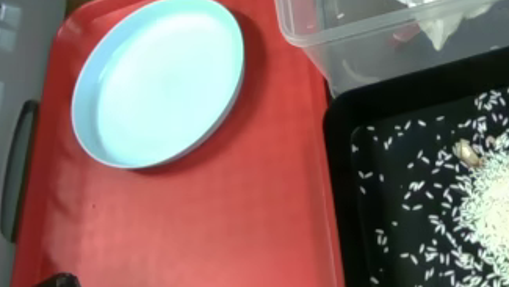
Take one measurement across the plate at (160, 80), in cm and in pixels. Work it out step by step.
Actual size ≈ 18.3 cm
Opposite edges: (88, 154), (229, 13)
Size in the image = √((229 - 88)² + (154 - 13)²) = 199 px
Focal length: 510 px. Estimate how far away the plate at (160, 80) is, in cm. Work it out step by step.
Depth = focal length × actual size / size in the image = 510 × 18.3 / 199 = 46.9 cm
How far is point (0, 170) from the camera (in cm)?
46.2
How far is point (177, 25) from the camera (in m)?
0.521
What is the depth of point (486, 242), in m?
0.342
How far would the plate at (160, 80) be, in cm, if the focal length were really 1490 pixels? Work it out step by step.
Depth = focal length × actual size / size in the image = 1490 × 18.3 / 199 = 137.0 cm
